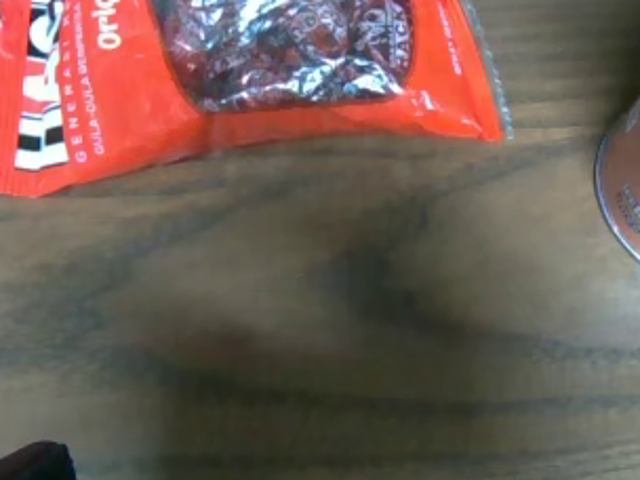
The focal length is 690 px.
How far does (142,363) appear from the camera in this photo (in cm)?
20.1

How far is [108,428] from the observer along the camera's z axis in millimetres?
195

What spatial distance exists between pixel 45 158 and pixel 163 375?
0.074 meters

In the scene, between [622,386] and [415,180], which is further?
[415,180]

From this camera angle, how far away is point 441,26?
201mm

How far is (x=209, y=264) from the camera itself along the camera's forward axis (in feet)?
0.687

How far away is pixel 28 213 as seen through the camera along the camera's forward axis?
21.8 centimetres

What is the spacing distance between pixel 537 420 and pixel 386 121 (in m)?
0.096

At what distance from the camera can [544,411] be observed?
0.616ft

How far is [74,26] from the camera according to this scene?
20.4 centimetres

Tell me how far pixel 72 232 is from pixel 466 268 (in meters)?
0.120

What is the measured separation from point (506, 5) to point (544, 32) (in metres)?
0.017

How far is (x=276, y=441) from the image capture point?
7.50 inches

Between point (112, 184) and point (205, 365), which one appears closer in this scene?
point (205, 365)

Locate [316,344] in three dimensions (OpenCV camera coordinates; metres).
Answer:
(0.000, 0.030, 0.199)

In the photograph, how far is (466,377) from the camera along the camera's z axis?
193 mm

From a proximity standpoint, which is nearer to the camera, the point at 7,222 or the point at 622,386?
the point at 622,386

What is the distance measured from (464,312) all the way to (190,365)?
80mm

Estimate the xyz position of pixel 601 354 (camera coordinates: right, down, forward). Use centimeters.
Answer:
(8.2, 3.3, 19.2)

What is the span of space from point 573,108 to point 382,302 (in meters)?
0.092

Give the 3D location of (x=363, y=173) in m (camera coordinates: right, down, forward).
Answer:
(0.014, -0.021, 0.216)
